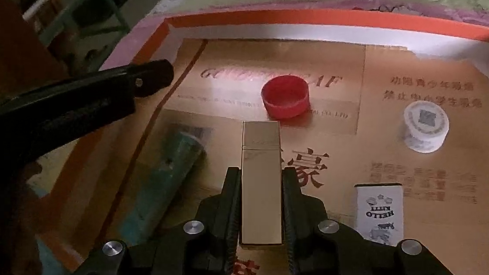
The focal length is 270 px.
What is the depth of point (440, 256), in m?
0.097
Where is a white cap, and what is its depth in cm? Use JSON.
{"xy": [426, 122], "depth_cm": 12.9}
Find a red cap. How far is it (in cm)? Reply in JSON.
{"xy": [286, 93], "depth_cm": 17.3}
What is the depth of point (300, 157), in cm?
15.2
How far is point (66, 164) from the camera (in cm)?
15.7
